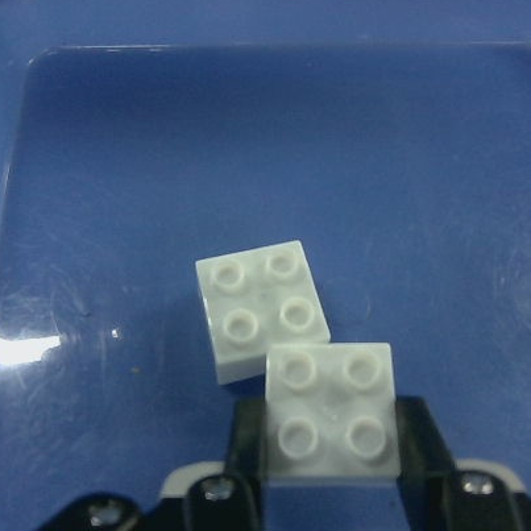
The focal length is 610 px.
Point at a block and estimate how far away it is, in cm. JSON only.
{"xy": [260, 294], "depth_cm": 17.1}
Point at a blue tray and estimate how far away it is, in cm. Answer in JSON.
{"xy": [471, 125], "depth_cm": 23.7}
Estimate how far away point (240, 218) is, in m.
0.207
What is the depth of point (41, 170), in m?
0.212
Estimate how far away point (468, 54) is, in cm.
25.8
